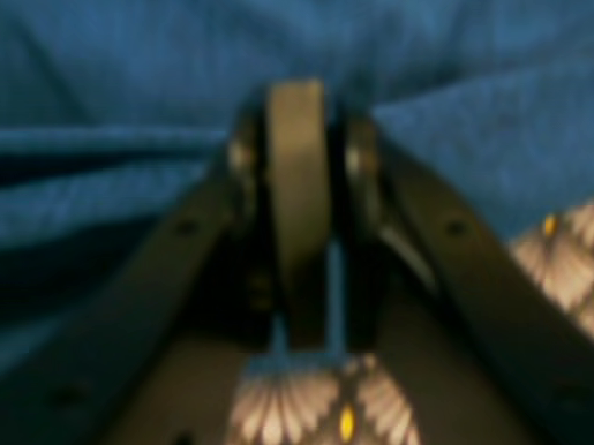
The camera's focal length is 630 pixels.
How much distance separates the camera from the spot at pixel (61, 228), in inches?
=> 5.5 in
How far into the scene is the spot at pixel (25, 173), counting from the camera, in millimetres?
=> 147 mm
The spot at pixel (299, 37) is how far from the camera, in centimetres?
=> 17.1 cm
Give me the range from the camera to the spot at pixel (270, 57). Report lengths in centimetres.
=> 17.0 cm
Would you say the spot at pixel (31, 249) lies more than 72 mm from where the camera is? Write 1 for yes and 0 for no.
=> 1
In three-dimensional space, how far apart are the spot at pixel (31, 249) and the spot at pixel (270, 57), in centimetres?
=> 7.8 cm
